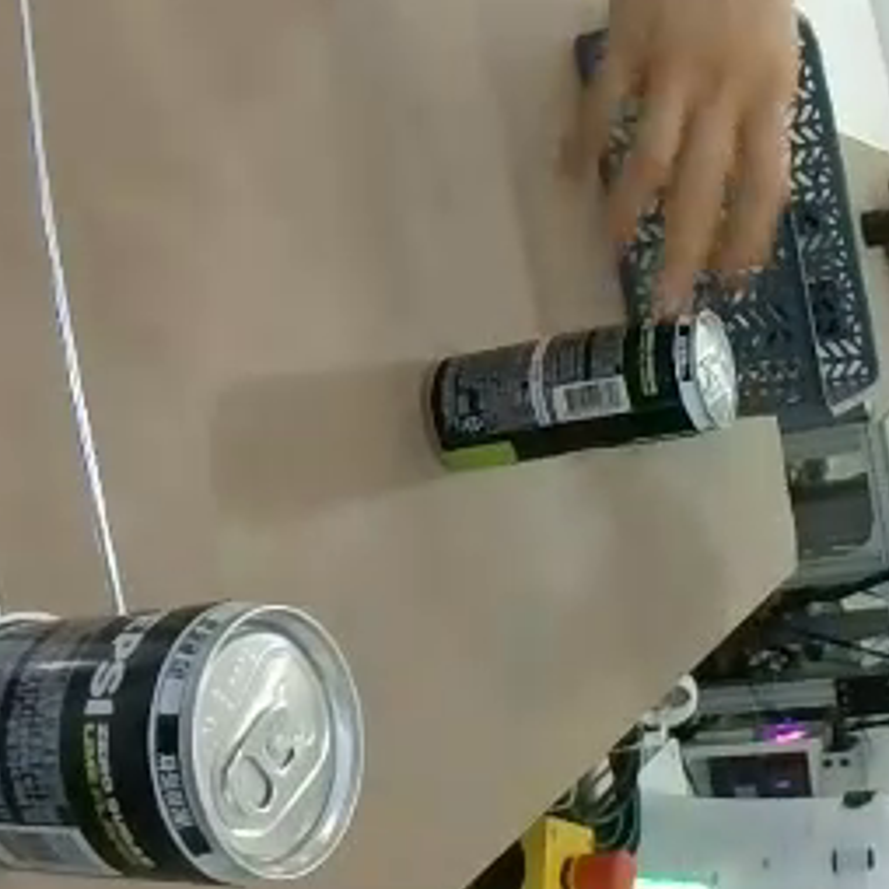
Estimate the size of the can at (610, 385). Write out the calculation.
Real size ≈ 14.4 cm
Edge pixels: (433, 415), (733, 365)
Apparent size = √((733 - 433)² + (415 - 365)²) = 304 px
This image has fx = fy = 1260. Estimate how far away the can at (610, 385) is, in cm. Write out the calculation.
Depth = focal length × real size / apparent size = 1260 × 14.4 / 304 = 59.7 cm
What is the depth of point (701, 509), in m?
0.941
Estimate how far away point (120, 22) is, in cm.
42.0
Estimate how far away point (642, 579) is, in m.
0.824
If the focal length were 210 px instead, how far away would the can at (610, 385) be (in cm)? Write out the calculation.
Depth = focal length × real size / apparent size = 210 × 14.4 / 304 = 9.9 cm
